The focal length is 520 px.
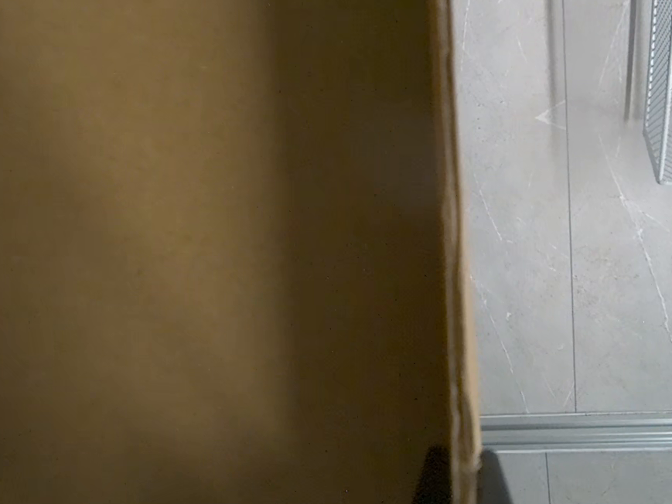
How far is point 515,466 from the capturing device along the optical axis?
0.72 meters

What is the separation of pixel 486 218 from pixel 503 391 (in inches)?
10.67

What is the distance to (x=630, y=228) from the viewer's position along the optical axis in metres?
0.53

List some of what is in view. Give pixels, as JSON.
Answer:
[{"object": "matte cardboard", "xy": [76, 113]}]

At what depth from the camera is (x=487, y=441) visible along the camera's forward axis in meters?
0.75

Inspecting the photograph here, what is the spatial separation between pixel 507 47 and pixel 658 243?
28.3cm

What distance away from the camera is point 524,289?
617 mm

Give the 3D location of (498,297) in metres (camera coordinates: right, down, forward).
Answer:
(0.203, 0.055, 0.634)

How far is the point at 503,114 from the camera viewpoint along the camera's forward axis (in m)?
0.50

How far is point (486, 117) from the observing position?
508 mm

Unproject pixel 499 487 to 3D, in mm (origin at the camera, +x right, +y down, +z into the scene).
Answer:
(26, 34, 82)

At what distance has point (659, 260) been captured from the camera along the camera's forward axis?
547 millimetres

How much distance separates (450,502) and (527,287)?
1.892 ft

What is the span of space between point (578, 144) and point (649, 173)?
0.09 m

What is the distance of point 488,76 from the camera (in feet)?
1.59
